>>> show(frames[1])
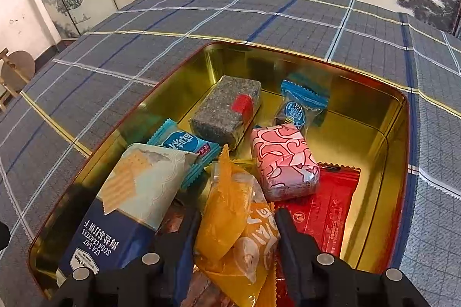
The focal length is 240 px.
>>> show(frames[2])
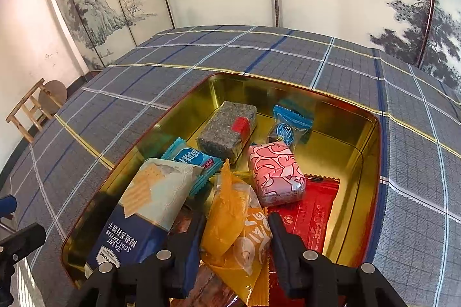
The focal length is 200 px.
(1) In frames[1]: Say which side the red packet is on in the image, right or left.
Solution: right
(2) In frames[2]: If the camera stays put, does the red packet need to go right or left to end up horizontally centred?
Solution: left
